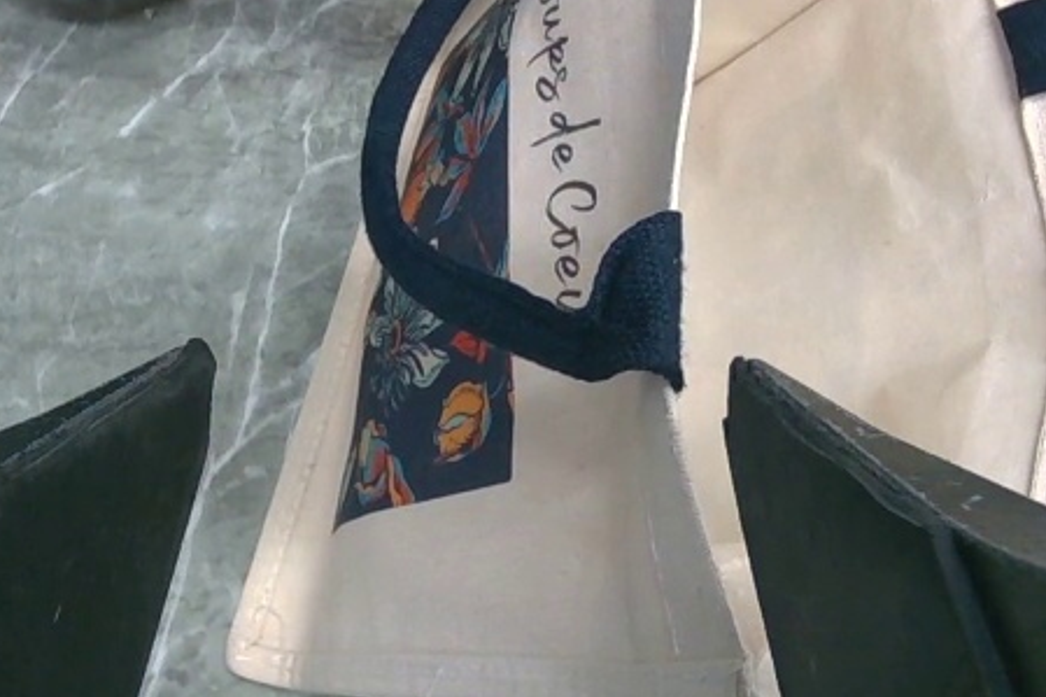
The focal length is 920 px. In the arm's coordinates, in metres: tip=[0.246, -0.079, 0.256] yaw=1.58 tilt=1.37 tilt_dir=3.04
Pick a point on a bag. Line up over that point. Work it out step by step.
Bag: at (767, 36)
Going straight down, the gripper lands at: (154, 560)
Offset right in the image ~ 0.215 m
Offset up in the image ~ 0.248 m
Image right, in the arm's axes = (cos(yaw), sin(yaw)) = (cos(1.58), sin(1.58)) = (-0.009, 1.000)
Image up, in the arm's axes = (-sin(yaw), cos(yaw)) = (-1.000, -0.009)
Move = offset right * image right + offset up * image up = 0.215 * (-0.009, 1.000) + 0.248 * (-1.000, -0.009) = (-0.250, 0.213) m
Target = tip + move = (0.246, -0.079) + (-0.250, 0.213) = (-0.004, 0.134) m
Distance to move = sqrt((-0.250)**2 + 0.213**2) = 0.328 m
Lined up before moving (within 0.02 m)? 0.328 >= 0.02, so no
